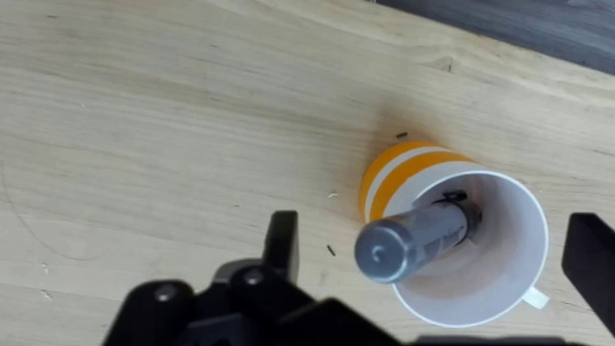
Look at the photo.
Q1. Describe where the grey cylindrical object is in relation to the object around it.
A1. The grey cylindrical object is inside the striped mug.

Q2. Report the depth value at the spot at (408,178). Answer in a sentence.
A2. Its depth is about 22.3 cm.

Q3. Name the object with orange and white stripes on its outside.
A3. It is a mug.

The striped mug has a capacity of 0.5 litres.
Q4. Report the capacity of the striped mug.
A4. The striped mug has a capacity of 0.5 litres.

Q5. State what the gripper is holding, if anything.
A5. Nothing

